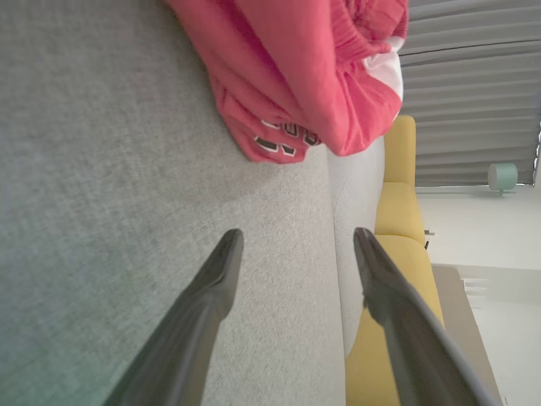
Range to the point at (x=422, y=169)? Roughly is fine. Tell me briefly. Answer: From the viewpoint of this photo, the point at (x=422, y=169) is 132in away.
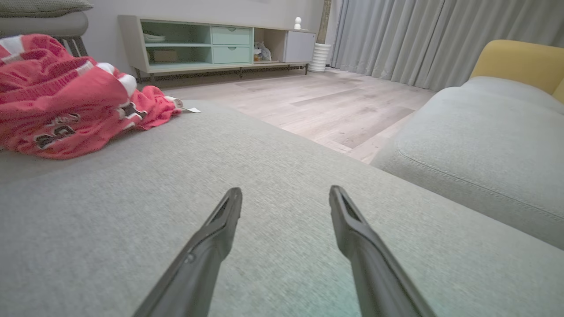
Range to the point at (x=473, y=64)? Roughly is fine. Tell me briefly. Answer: From the viewpoint of this photo, the point at (x=473, y=64) is 98in away.
